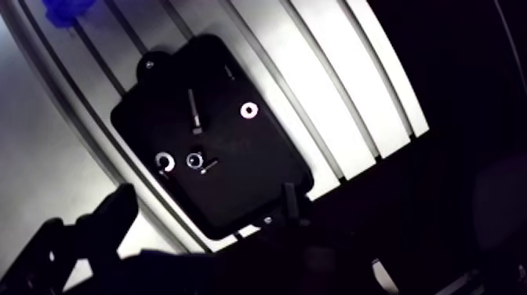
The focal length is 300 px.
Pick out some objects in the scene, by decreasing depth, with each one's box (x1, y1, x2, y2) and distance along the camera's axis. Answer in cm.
metal washer: [154, 151, 176, 173]; 33.2 cm
metal washer: [240, 102, 259, 119]; 31.2 cm
black plastic tray: [111, 35, 313, 239]; 30.5 cm
silver bolt: [188, 89, 202, 134]; 30.3 cm

